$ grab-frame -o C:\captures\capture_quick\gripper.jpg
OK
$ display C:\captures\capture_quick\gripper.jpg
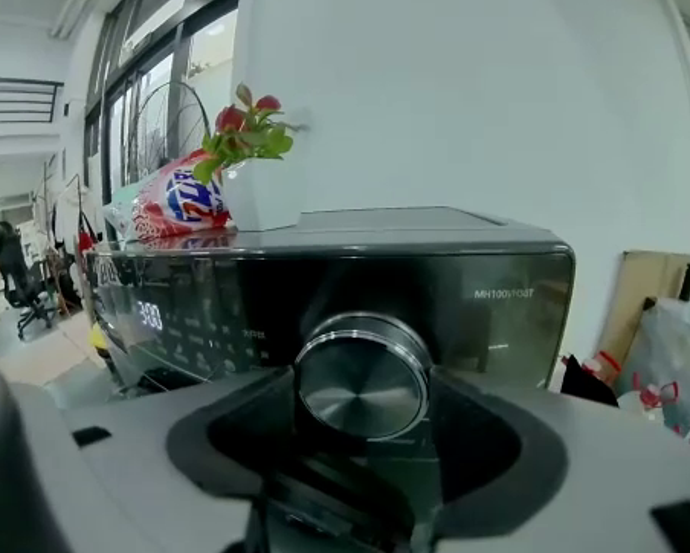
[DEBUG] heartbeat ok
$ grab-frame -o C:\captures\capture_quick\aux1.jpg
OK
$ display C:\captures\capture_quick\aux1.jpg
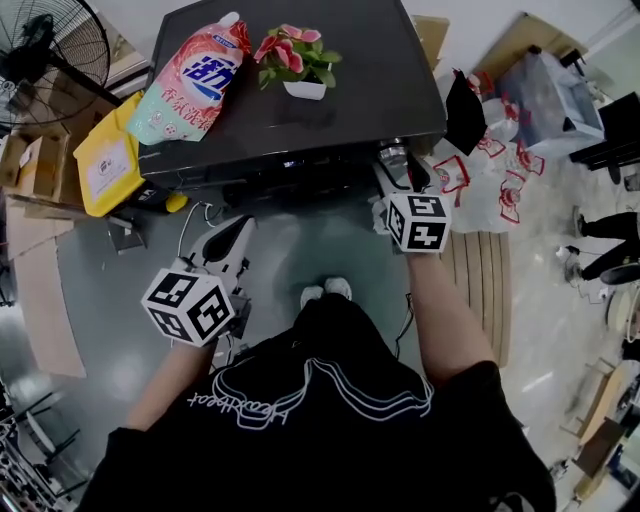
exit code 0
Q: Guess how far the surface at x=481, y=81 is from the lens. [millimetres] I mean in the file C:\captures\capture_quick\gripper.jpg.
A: about 579 mm
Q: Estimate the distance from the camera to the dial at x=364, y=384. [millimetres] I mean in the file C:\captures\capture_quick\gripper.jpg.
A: about 99 mm
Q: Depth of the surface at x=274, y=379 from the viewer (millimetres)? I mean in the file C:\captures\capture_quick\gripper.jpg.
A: about 84 mm
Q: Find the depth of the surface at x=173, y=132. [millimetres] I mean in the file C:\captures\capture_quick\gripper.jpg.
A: about 1390 mm
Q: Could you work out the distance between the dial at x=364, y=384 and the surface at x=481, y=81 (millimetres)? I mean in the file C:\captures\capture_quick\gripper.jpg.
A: about 1003 mm
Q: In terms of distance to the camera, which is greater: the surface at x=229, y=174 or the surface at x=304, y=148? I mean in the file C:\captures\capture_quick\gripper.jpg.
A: the surface at x=304, y=148
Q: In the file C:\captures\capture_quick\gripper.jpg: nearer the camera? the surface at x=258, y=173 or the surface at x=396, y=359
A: the surface at x=396, y=359
